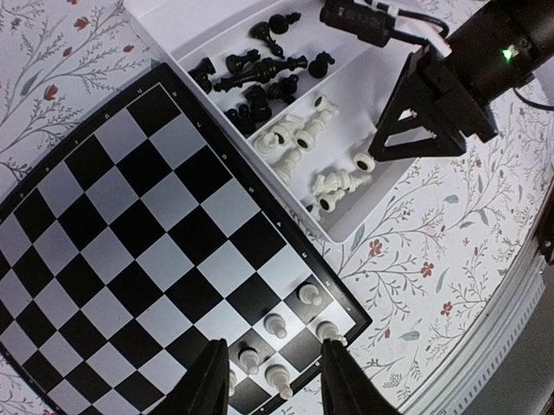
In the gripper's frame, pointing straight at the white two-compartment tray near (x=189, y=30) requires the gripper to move up.
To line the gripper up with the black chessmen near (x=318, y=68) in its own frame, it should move 1.5 inches right and 3.6 inches up.
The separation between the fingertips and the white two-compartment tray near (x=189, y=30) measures 9.9 inches.
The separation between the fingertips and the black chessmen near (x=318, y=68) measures 9.0 inches.
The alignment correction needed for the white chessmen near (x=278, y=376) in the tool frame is 0.1 inches right and 5.0 inches down.
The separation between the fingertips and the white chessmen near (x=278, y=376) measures 5.6 inches.
